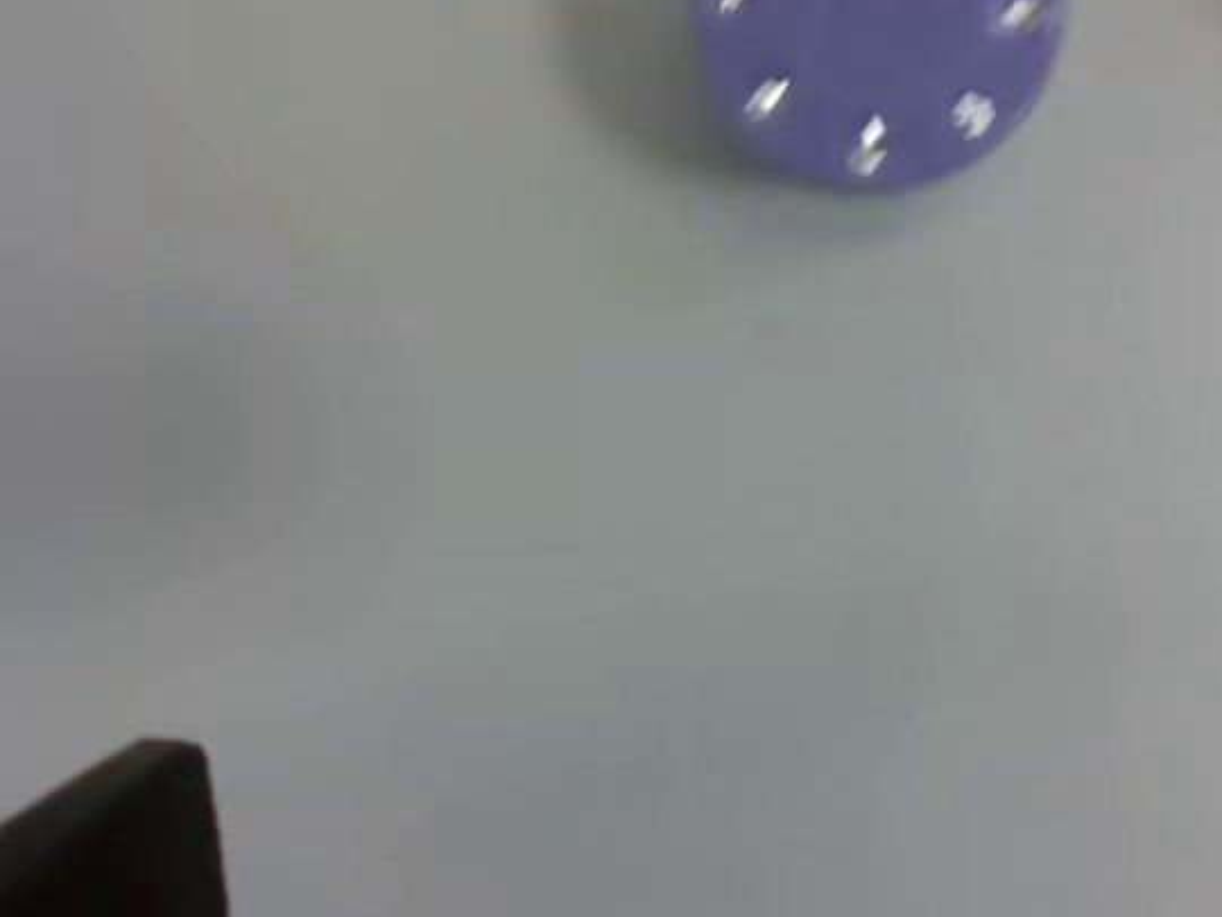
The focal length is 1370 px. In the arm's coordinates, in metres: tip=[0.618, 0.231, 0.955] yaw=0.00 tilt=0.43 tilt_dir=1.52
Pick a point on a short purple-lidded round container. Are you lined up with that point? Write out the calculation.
Short purple-lidded round container: pixel (874, 44)
Going straight down, the gripper lands at: (729, 639)
Error right in the image ~ 0.032 m
Error up in the image ~ 0.131 m
Image right, in the arm's axes = (cos(yaw), sin(yaw)) = (cos(0.00), sin(0.00)) = (1.000, 0.000)
Image up, in the arm's axes = (-sin(yaw), cos(yaw)) = (0.000, 1.000)
Move = error right * image right + error up * image up = 0.032 * (1.000, 0.000) + 0.131 * (0.000, 1.000) = (0.032, 0.131) m
Target = tip + move = (0.618, 0.231) + (0.032, 0.131) = (0.650, 0.362) m
Length of the move = sqrt(0.032**2 + 0.131**2) = 0.135 m
Lined up (within 0.02 m)? 0.135 >= 0.02, so no
